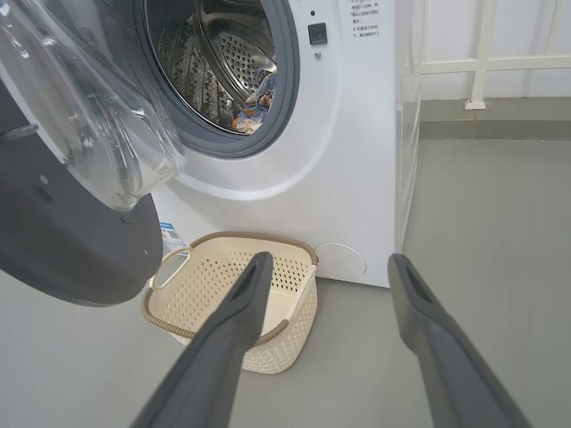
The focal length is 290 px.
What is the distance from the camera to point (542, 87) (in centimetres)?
90.8

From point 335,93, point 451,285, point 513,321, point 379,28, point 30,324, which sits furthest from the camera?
point 30,324

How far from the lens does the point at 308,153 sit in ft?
1.455

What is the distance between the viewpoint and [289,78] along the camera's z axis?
0.384 metres

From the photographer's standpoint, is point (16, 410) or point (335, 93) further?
point (16, 410)

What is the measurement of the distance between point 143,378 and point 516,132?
1225mm

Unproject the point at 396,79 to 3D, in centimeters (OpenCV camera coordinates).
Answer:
(12.6, -15.3, 31.9)

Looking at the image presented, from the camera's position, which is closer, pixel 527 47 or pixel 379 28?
pixel 379 28

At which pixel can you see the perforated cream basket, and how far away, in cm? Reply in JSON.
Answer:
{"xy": [298, 326], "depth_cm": 43.9}

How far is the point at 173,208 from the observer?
658mm

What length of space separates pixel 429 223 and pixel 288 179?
1.307ft

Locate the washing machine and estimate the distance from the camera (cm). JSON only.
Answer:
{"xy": [351, 148], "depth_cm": 39.2}

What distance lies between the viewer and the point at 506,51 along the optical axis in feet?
2.817

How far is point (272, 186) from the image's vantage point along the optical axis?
1.703ft

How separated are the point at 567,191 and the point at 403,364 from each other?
0.653 m

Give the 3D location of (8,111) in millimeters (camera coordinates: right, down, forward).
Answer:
(-183, -68, 207)

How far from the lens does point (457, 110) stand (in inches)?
37.28

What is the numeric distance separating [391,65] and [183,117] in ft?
1.238

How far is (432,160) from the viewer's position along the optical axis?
92.6 centimetres
